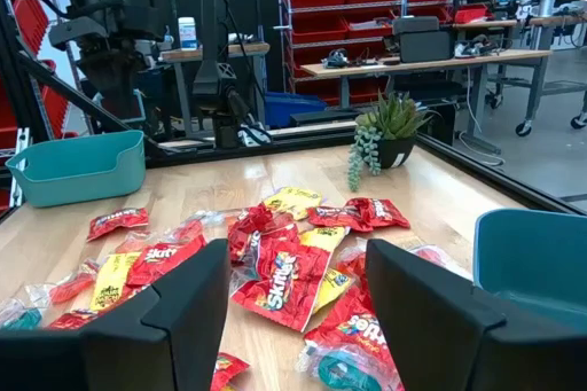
Input: Suppose the picture is rotated 360 degrees. Which side of the gripper would the red candy packet at pixel <128, 218> then be on, left or right?
Output: left
Input: If this photo were flipped vertically, would the red candy packet at pixel <128, 218> appear on the right or left side of the gripper?
Output: left
